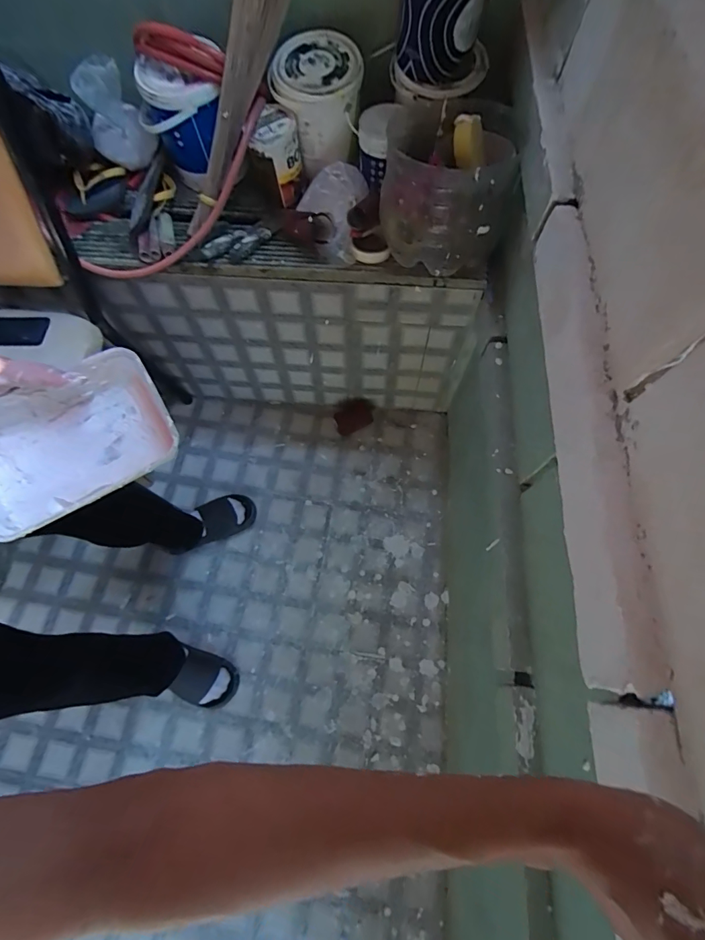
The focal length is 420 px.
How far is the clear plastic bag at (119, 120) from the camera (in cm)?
85.8
